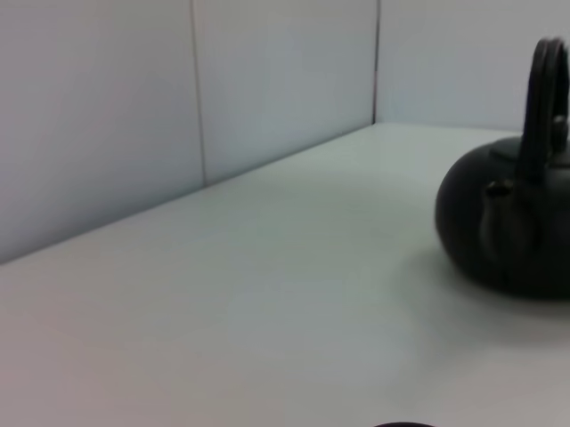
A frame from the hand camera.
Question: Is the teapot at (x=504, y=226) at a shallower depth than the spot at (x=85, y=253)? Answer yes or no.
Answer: Yes.

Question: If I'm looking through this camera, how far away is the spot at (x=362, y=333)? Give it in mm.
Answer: Roughly 321 mm.

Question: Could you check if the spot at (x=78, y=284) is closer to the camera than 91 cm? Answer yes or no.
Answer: Yes.

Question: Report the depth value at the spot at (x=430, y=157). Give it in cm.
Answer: Around 69.9 cm.

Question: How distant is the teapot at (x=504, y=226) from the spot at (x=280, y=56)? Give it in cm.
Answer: 46.8 cm or so.

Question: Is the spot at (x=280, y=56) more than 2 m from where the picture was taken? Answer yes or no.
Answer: No.

